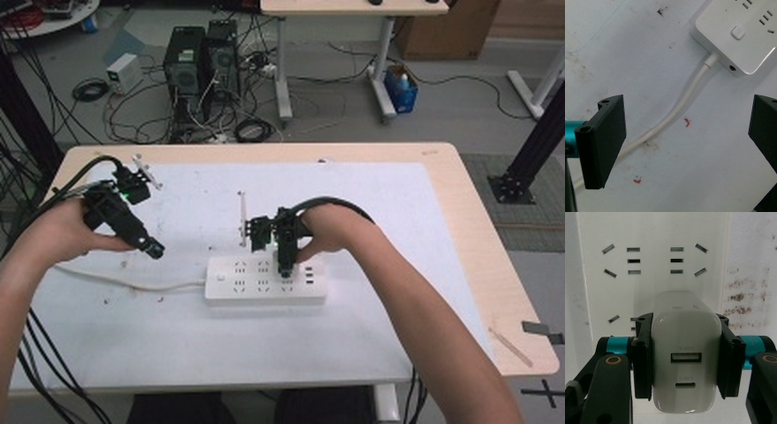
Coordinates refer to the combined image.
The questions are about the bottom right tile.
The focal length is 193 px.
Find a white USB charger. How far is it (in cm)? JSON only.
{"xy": [685, 367], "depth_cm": 8.4}
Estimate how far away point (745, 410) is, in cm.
18.5
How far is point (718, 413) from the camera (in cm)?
18.5
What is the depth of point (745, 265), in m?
0.15
